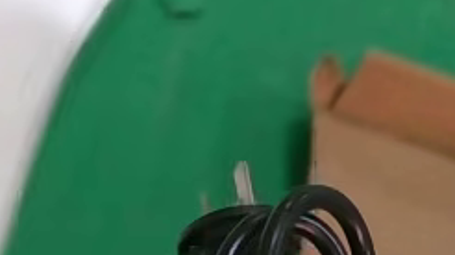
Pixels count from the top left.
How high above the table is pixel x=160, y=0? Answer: ~2.2 cm
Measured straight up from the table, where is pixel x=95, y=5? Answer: ~0.0 cm
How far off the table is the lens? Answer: ~33.6 cm
